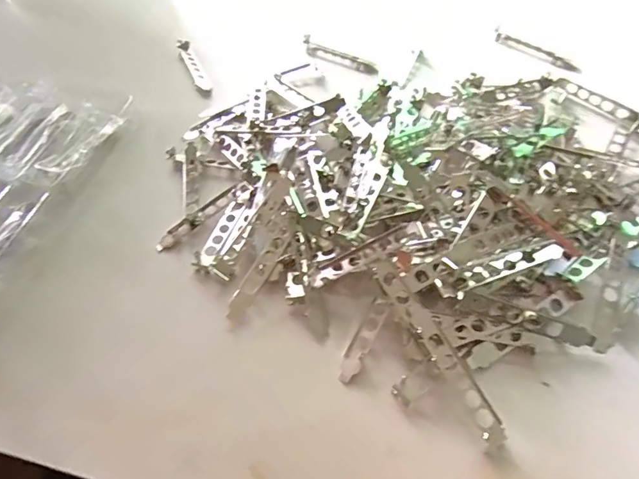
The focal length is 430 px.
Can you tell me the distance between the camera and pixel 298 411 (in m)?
0.355

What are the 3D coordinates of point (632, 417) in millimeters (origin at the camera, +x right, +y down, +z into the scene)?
(245, 139, 331)

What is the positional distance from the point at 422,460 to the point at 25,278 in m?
0.427

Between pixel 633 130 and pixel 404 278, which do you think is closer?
pixel 404 278

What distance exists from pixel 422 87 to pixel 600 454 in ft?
1.460

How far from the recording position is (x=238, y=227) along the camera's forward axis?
1.497 feet

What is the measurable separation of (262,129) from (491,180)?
10.46 inches

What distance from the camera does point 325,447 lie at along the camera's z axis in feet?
1.137

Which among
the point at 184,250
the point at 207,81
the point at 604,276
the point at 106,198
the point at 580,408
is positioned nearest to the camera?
the point at 580,408

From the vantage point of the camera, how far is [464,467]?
1.051 feet

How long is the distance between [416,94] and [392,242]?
25.3 centimetres

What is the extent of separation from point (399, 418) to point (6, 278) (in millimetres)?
411

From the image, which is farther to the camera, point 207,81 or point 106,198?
point 207,81

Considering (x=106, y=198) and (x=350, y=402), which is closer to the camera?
(x=350, y=402)

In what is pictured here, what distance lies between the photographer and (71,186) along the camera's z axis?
0.509 m

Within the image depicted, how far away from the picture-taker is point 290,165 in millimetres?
470

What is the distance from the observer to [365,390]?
1.175ft

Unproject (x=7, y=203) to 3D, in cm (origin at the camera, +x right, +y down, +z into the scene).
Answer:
(-34.3, -3.9, 47.5)

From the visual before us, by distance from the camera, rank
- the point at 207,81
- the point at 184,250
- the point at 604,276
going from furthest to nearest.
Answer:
the point at 207,81 > the point at 184,250 > the point at 604,276

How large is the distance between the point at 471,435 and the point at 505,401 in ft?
0.139

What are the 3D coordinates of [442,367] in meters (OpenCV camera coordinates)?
(0.099, 0.103, 0.343)

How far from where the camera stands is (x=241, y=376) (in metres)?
0.398

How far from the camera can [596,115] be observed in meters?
0.506
